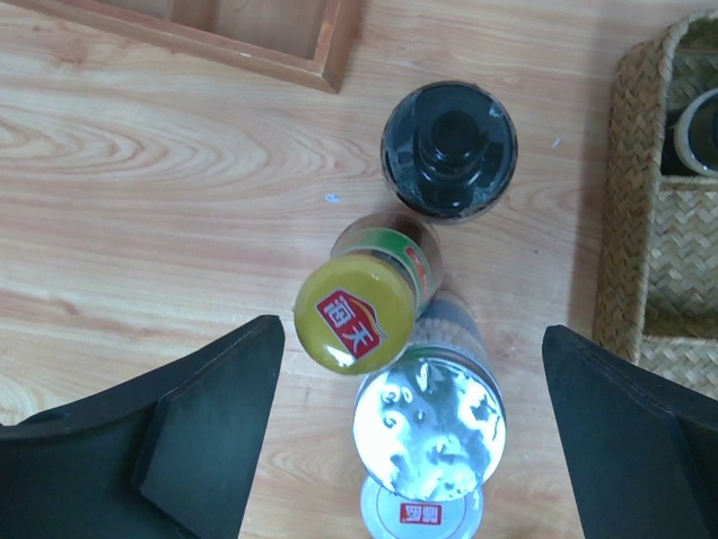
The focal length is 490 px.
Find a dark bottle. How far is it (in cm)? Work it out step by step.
Location: (447, 150)
Endpoints: (418, 211), (480, 88)
Size in the image = √((480 - 418)² + (211 - 88)²) = 138 px
Real size ≈ 5.6 cm
Depth = focal length · real size / size in the image = 490 · 5.6 / 138 = 19.9 cm
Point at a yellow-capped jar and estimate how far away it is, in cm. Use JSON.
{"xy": [355, 314], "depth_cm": 13.0}
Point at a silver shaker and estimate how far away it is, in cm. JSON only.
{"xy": [429, 420], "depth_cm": 17.5}
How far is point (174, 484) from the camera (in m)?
0.09
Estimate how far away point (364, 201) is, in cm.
31.5
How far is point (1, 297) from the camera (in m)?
0.34
